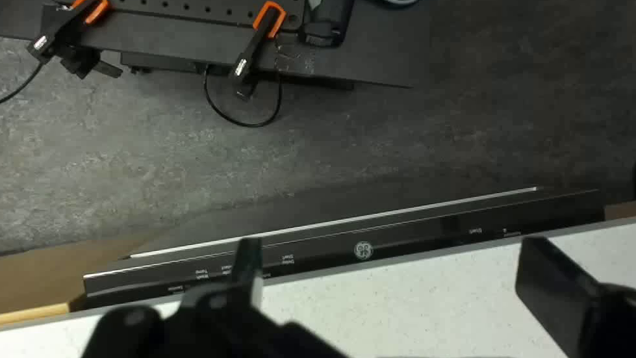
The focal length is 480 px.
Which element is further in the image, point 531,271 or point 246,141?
point 246,141

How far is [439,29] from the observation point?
1.376 metres

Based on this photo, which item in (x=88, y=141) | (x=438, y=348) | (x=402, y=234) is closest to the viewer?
(x=438, y=348)

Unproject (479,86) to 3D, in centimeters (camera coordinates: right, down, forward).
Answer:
(46.0, -26.4, 139.8)

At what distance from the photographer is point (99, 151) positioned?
1.312m

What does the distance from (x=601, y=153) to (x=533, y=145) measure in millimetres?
206

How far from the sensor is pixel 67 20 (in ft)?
1.805

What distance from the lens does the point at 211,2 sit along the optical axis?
57.8 cm

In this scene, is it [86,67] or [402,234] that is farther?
[86,67]

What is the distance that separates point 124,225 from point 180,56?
2.917 ft

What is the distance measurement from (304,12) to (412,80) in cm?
15.9

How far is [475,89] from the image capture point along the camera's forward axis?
139.7 centimetres

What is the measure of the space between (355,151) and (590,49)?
2.399 ft

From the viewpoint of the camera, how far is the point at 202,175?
4.399 ft

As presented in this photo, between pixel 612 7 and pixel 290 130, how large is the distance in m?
0.979

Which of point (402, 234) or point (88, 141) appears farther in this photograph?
point (88, 141)

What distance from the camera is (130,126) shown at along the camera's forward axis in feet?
4.307

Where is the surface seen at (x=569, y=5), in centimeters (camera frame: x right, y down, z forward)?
(70.8, -48.9, 139.7)

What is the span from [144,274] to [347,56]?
14.07 inches

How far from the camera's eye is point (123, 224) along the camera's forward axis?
4.378 ft

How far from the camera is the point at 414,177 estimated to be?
1.401 m

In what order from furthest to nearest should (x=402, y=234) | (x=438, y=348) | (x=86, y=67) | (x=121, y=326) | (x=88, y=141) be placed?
(x=88, y=141) → (x=86, y=67) → (x=402, y=234) → (x=438, y=348) → (x=121, y=326)

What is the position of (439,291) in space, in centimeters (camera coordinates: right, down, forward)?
(12.3, 11.4, 48.7)
